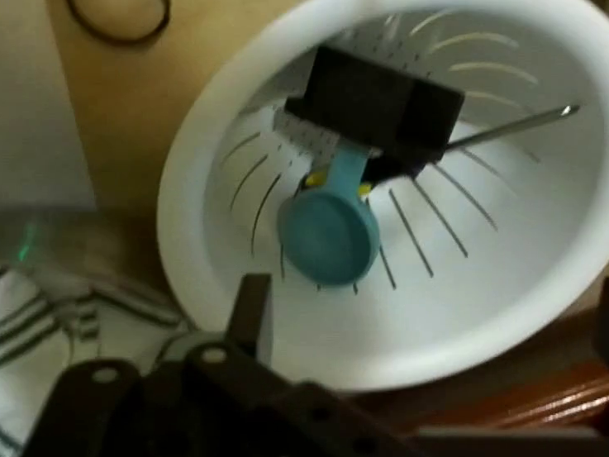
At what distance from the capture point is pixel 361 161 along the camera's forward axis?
384mm

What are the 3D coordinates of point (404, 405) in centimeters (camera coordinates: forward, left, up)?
(55.8, -9.3, -16.4)

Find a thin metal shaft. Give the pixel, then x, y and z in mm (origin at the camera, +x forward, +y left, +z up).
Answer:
(515, 128), at (355, -124, 59)

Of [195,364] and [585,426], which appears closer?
[195,364]

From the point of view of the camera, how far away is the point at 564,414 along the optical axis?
46.7cm

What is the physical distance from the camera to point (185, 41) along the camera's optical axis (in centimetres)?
40.0

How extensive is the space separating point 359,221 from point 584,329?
12.92 inches

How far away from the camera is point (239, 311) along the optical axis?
13.5 cm

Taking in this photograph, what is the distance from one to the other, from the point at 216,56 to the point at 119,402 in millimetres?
341

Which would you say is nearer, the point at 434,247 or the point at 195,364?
the point at 195,364

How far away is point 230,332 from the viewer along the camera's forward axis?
0.126 metres

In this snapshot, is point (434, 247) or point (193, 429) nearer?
point (193, 429)

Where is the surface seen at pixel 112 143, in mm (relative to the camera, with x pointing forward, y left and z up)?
(430, 135, 60)

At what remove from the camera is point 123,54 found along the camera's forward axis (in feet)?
1.304

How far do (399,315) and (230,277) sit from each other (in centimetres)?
13.1

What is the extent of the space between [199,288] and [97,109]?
0.535 ft

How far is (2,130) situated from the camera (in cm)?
41.1

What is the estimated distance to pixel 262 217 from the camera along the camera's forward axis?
0.442 m
